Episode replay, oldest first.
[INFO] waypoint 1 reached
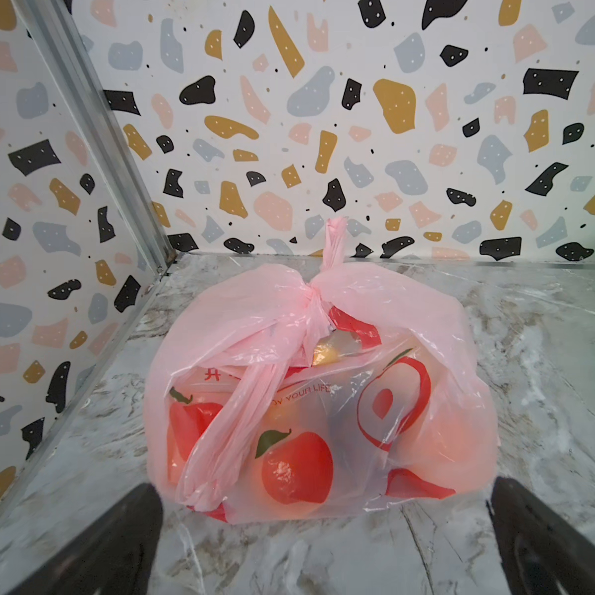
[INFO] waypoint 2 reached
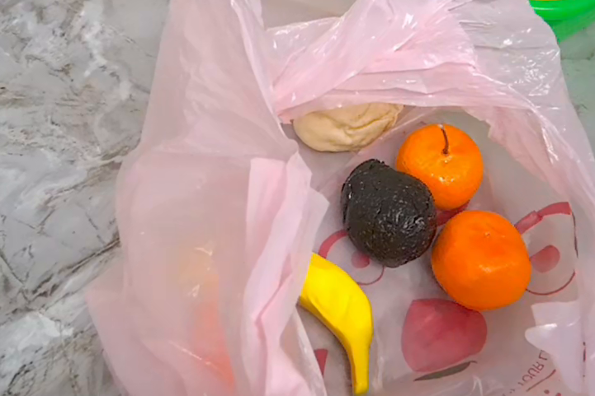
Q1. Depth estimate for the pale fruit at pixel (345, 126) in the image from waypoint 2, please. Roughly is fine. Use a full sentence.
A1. Seen from the camera, the pale fruit at pixel (345, 126) in the image from waypoint 2 lies at a depth of 39cm.

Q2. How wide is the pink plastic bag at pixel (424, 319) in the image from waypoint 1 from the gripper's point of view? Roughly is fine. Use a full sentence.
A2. The real-world width of the pink plastic bag at pixel (424, 319) in the image from waypoint 1 is close to 23cm.

